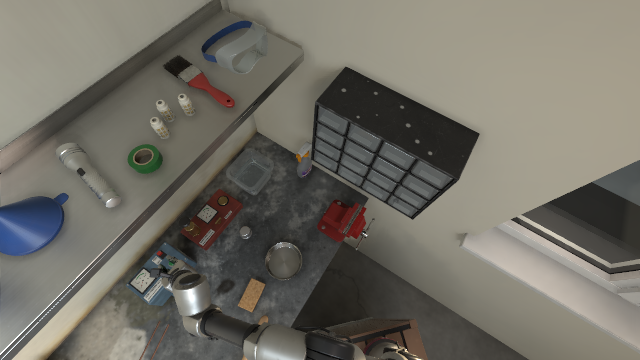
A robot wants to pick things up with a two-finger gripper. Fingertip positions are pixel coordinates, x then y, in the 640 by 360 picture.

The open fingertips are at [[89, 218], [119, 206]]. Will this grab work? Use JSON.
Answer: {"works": false, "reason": "finger_hits_object"}

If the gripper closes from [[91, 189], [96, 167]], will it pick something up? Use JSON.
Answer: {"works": false, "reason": "too_narrow"}

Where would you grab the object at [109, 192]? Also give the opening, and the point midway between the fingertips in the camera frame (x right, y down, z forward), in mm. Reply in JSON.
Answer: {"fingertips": [[81, 186], [106, 170]], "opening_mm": 52, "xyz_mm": [-463, -3, 577]}

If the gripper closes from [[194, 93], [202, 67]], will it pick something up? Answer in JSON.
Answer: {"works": true}

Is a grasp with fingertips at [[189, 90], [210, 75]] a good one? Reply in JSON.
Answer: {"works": true}

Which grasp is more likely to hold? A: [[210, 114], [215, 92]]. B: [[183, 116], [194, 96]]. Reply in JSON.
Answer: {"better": "B", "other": "misses"}

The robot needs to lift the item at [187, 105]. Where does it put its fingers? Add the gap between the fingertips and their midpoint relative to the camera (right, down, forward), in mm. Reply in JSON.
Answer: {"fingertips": [[176, 107], [197, 105]], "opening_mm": 48, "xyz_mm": [-308, -170, 653]}

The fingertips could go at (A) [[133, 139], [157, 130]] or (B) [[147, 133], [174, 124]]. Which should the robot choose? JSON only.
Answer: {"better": "B", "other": "finger_hits_object"}

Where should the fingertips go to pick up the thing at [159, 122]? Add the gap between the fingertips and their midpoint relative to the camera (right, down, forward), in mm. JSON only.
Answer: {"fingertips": [[159, 142], [161, 117]], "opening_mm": 67, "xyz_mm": [-351, -111, 621]}

